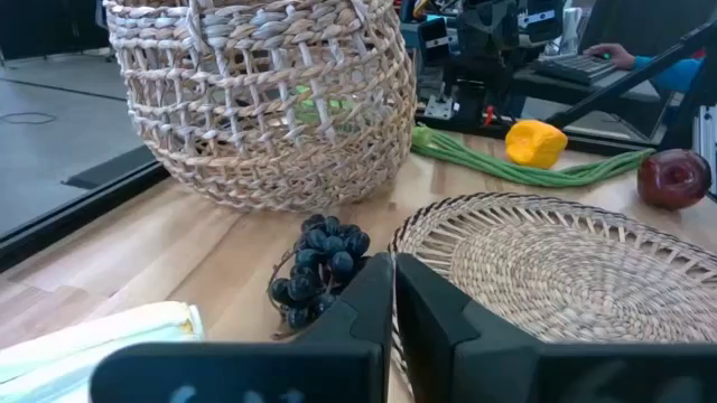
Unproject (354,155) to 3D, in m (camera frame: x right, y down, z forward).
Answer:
(-0.006, -0.044, 0.321)

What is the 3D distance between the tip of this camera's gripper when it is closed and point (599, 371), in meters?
0.076

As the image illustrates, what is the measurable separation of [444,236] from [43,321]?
293 mm

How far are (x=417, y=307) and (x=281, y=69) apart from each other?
0.236 meters

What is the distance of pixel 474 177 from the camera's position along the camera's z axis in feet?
1.519

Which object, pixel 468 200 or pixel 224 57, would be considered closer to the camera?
pixel 224 57

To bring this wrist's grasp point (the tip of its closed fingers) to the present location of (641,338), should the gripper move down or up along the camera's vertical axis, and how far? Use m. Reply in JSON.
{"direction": "down", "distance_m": 0.070}

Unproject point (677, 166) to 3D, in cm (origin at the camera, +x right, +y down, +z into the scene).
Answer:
(36.1, -4.5, 41.1)

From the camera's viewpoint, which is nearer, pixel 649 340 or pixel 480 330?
pixel 480 330

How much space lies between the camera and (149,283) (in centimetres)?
25.7

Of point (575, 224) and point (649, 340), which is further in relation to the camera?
point (575, 224)

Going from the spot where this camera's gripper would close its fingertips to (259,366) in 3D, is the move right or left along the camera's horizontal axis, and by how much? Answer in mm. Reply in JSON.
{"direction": "left", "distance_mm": 20}

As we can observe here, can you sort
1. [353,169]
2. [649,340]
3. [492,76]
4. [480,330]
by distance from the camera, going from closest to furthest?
1. [480,330]
2. [649,340]
3. [353,169]
4. [492,76]

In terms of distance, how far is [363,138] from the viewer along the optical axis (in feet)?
1.035

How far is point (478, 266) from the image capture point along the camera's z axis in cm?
29.3

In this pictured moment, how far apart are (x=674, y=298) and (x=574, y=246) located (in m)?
0.077

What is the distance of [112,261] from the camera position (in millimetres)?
274

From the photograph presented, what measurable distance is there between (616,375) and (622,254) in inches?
13.72

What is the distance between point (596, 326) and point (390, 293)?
0.770 feet

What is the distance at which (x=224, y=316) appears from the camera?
0.237m

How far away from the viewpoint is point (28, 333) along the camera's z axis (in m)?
0.213

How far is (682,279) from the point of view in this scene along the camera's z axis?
29.3 cm

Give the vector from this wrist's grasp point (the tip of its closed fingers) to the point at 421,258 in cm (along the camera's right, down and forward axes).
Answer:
(3.9, 2.4, 18.9)

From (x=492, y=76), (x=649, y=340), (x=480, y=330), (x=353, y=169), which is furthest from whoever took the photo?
(x=492, y=76)

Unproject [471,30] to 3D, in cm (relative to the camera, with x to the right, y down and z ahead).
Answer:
(16.0, -25.6, 52.8)

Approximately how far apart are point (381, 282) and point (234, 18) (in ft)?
0.789

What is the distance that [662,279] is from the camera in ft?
0.953
